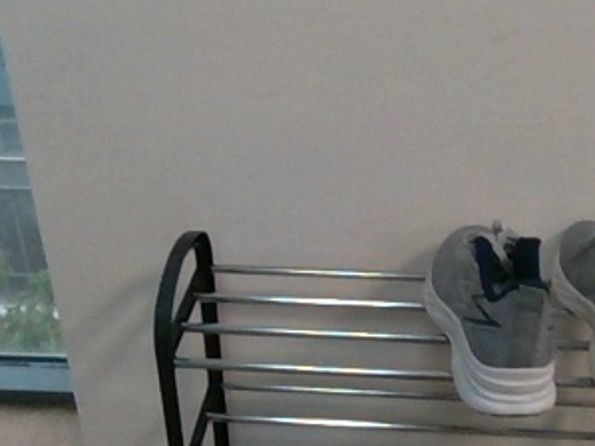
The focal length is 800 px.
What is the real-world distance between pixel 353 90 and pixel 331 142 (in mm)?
52

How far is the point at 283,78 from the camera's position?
28.34 inches

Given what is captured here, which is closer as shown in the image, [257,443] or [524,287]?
[524,287]

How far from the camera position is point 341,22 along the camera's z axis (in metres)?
0.694

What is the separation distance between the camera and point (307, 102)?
0.727 m

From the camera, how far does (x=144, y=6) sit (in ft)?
2.326

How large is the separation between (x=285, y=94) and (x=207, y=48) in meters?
0.077

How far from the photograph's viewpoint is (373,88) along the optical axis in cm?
71.5

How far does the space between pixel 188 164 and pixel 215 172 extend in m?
0.027

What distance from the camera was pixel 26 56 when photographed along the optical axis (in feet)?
2.436

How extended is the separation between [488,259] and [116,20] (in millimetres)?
379

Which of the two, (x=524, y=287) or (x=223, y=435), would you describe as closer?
(x=524, y=287)

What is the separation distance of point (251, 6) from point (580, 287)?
358 mm

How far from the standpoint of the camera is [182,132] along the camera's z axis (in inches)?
29.70

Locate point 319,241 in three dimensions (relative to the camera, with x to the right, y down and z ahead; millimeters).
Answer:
(22, 19, 786)

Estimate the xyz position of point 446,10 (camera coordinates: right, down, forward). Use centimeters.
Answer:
(12.5, -17.5, 67.9)

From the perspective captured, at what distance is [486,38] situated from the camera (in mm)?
686

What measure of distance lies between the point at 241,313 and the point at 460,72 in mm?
333

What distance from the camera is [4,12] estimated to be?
729mm

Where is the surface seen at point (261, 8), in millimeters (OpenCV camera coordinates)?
(-29, -178, 696)
